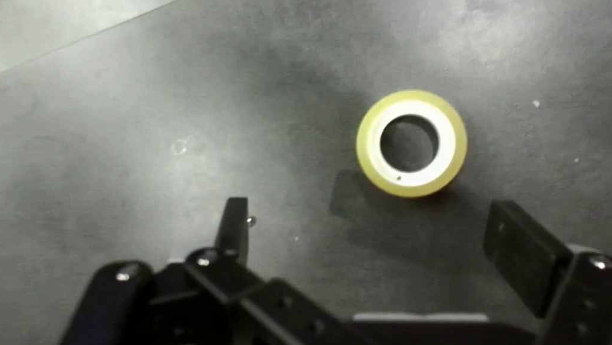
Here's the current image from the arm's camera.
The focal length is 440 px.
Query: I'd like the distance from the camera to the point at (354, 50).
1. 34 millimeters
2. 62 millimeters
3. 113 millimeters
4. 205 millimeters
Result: 4. 205 millimeters
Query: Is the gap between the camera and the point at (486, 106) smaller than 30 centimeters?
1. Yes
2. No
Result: 1. Yes
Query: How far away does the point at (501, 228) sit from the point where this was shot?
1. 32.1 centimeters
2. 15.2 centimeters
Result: 2. 15.2 centimeters
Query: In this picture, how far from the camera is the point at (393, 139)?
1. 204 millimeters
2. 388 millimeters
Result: 1. 204 millimeters
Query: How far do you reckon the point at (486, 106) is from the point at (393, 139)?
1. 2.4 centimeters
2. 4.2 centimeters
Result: 2. 4.2 centimeters
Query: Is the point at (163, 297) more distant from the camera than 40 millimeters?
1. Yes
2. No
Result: 1. Yes
